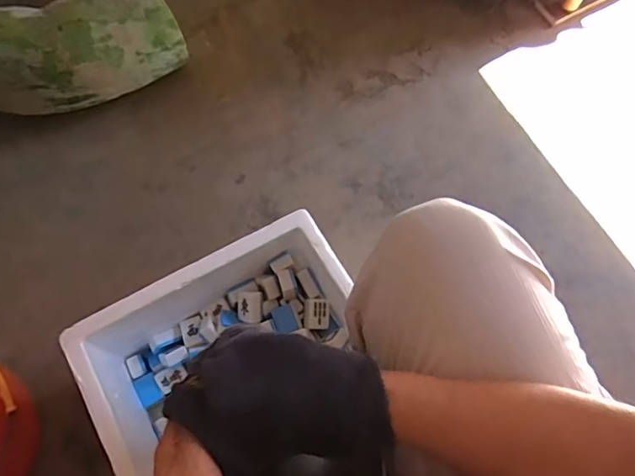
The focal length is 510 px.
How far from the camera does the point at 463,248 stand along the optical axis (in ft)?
1.300

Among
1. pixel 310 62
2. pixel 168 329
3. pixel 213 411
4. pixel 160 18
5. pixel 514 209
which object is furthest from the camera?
pixel 310 62

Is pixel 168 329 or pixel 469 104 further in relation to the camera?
pixel 469 104

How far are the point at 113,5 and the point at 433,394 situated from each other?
2.386 feet

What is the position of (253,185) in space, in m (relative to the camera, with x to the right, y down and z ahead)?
(-0.109, -0.089, 0.872)

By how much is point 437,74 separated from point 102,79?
60.0 cm

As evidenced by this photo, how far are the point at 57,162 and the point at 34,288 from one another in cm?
21.5

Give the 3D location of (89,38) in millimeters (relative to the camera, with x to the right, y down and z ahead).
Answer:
(-339, -297, 765)

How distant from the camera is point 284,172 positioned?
88.3 centimetres

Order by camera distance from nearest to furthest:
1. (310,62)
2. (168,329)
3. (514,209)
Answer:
(168,329)
(514,209)
(310,62)

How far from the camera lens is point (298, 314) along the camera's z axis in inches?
27.16

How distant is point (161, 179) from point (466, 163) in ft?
1.750

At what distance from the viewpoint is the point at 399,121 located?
0.941 metres

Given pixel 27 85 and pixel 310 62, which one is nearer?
pixel 27 85

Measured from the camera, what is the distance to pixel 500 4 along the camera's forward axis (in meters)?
1.043

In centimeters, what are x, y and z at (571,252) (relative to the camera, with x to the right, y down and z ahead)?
(43.3, 2.5, 86.6)

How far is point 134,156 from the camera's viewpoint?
881 millimetres

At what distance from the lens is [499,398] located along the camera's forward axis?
336mm

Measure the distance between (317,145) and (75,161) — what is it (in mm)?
412

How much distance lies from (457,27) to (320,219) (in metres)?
0.500

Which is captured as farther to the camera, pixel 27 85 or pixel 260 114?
pixel 260 114

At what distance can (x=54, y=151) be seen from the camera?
871 mm

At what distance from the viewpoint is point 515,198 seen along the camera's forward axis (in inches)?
34.84
